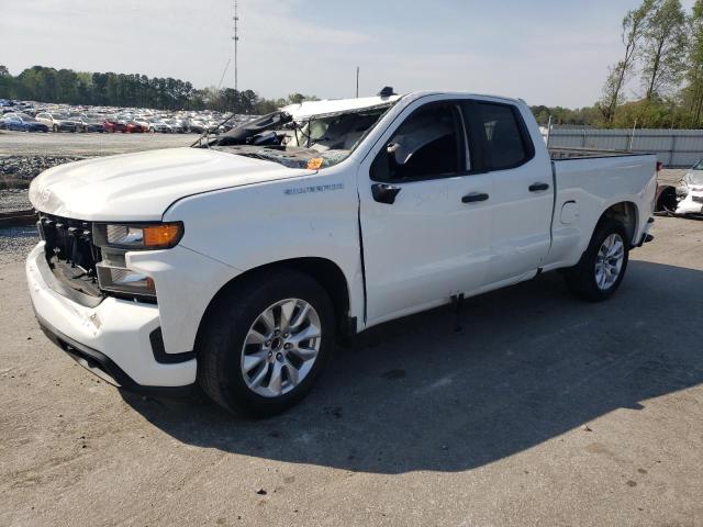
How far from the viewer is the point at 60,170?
3.82 metres

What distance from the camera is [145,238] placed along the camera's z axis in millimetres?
2756

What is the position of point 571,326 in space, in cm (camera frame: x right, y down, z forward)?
(198, 57, 501)

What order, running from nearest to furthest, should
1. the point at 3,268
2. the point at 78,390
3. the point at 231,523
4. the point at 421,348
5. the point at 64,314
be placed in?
the point at 231,523 < the point at 64,314 < the point at 78,390 < the point at 421,348 < the point at 3,268

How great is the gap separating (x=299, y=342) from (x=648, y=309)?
395cm

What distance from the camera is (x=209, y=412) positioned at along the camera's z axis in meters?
3.42

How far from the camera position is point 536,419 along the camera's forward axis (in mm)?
3428

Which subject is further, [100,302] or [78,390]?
[78,390]

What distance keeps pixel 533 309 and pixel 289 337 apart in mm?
3045

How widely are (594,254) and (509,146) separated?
165 centimetres

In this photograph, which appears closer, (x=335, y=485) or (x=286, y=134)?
(x=335, y=485)

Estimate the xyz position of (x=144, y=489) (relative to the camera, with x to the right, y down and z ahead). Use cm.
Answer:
(-101, 111, 272)

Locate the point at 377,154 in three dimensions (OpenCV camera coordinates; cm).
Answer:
(16, -69, 353)

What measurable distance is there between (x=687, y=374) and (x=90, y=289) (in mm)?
4113

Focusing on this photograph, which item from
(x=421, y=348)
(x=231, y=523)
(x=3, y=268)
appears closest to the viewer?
(x=231, y=523)

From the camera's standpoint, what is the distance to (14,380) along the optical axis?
3736 mm

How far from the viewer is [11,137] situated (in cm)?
3691

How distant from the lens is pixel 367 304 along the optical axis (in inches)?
142

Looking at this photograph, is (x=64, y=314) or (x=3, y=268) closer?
(x=64, y=314)

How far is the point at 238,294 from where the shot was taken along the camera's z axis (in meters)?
3.04

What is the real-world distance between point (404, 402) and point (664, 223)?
9282mm

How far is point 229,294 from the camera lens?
3.04 meters

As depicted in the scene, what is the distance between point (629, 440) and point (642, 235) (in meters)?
3.43
